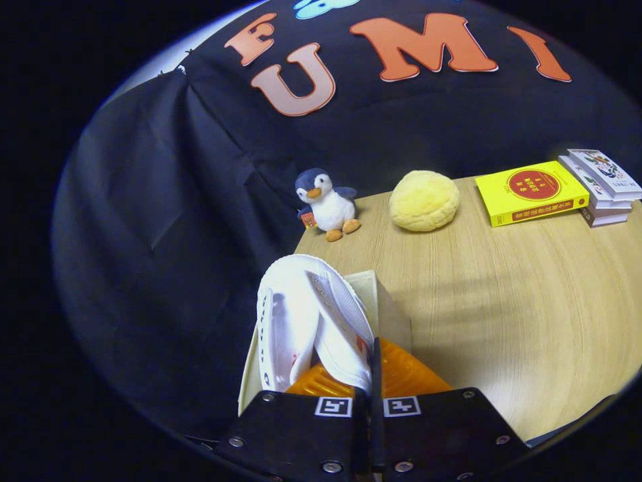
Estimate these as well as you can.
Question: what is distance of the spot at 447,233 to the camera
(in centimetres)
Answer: 43.1 centimetres from the camera.

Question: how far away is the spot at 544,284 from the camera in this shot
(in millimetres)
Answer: The camera is 219 millimetres from the spot at 544,284.

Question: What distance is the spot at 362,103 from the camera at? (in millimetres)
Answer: It's roughly 540 millimetres from the lens.

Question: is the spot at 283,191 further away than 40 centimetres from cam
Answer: yes

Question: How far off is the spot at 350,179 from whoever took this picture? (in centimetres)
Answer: Estimated at 79.3 centimetres.

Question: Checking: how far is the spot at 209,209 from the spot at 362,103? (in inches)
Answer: I get 29.1 inches.

